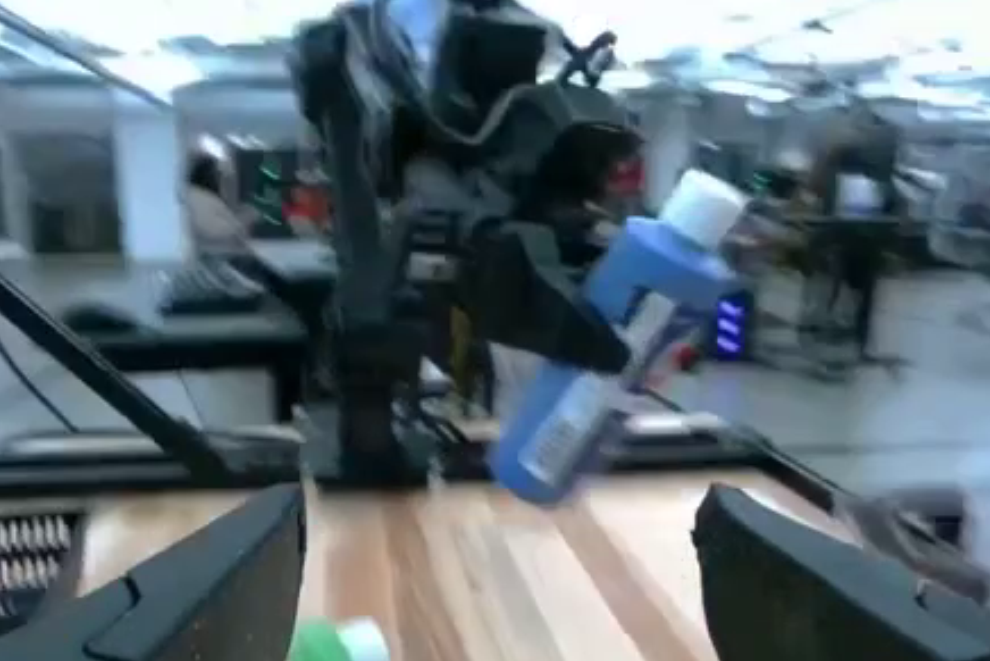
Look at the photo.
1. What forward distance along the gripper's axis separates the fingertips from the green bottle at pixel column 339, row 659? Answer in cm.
17.9 cm
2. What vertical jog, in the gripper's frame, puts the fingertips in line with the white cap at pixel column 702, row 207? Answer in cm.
up 2.1 cm
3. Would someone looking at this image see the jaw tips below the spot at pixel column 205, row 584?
no
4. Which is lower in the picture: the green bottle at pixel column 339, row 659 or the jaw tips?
the green bottle at pixel column 339, row 659
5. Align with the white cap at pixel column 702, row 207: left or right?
right
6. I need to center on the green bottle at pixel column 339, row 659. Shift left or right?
left
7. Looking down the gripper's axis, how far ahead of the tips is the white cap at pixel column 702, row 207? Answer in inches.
7.9 in
